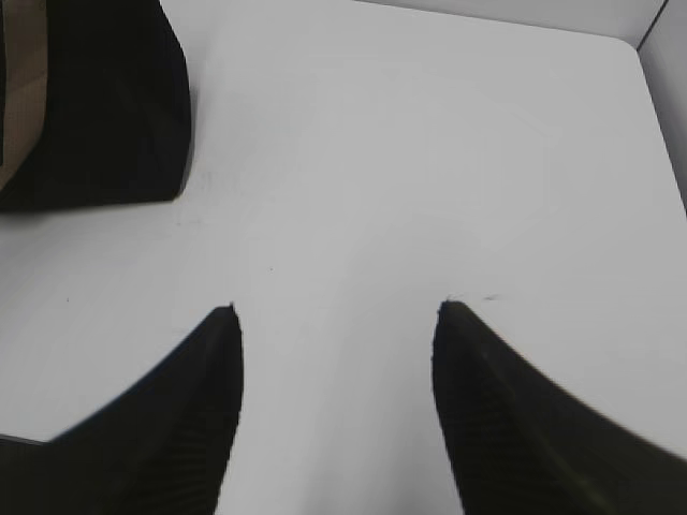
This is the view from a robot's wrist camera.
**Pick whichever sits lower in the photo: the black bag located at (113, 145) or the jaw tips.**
The jaw tips

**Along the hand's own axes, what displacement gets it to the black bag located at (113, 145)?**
Left 6.6in; down 1.2in; forward 11.9in

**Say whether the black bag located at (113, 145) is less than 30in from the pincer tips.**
Yes

